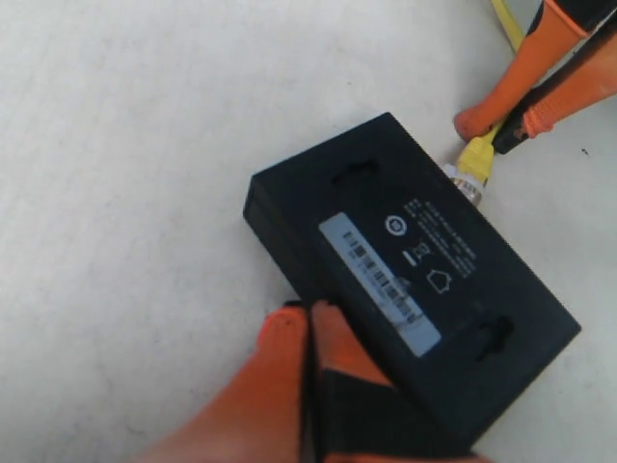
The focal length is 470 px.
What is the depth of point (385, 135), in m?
0.135
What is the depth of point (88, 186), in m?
0.132
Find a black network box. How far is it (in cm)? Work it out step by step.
Location: (362, 222)
Opposite edges: (298, 154), (518, 394)
Apparent size = √((518 - 298)² + (394 - 154)²) = 326 px
True size ≈ 7.6 cm
Distance from the camera = focal length × true size / apparent size = 470 × 7.6 / 326 = 11.0 cm
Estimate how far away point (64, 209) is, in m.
0.127
